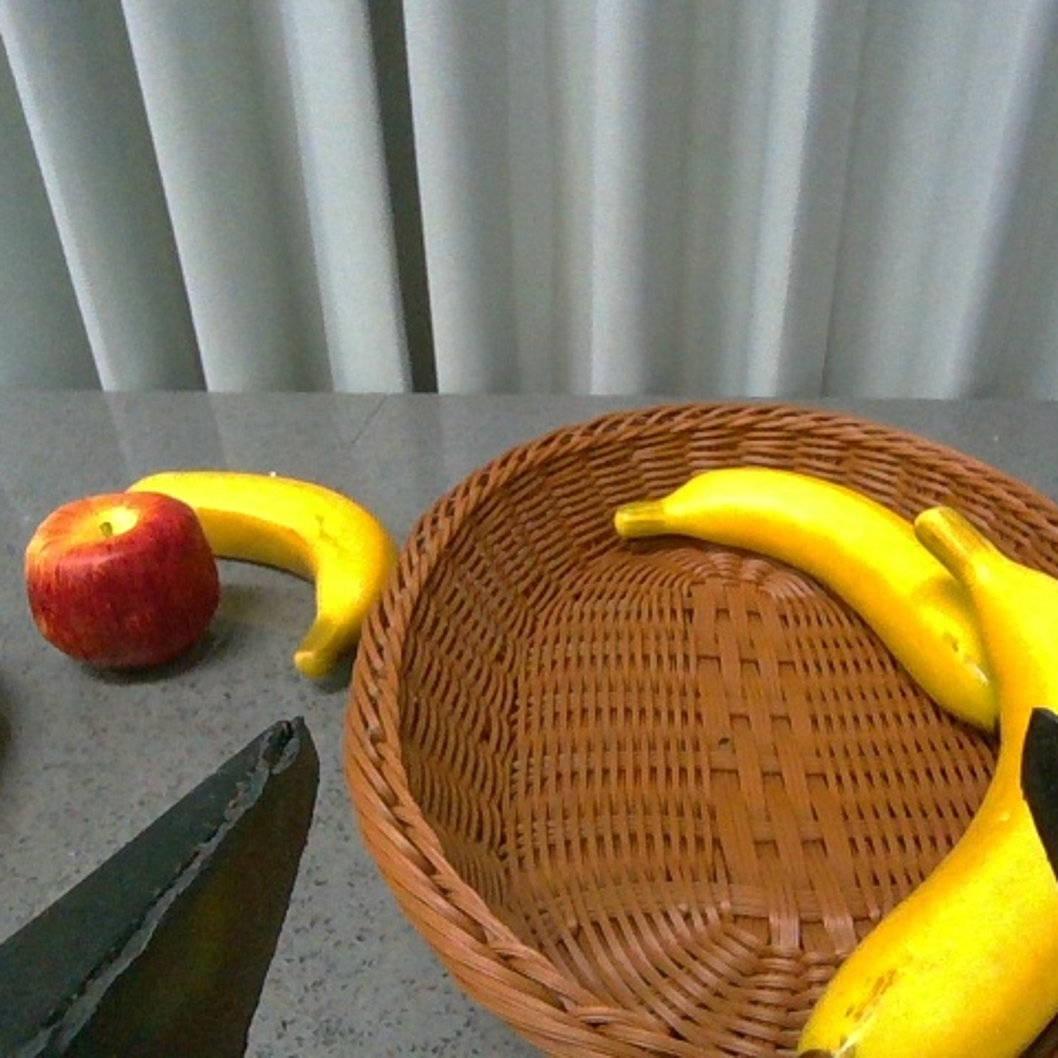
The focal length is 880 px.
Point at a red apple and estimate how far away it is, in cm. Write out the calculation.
Position in the image: (117, 563)
Edge pixels: (122, 494), (122, 666)
Apparent size = 666 - 494 = 172 px
True size: about 7.0 cm
Distance = focal length * true size / apparent size = 880 * 7.0 / 172 = 35.8 cm
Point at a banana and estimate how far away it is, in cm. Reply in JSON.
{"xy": [298, 527], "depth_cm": 39.5}
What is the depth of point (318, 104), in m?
0.559
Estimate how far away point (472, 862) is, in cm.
23.8
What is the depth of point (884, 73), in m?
0.551
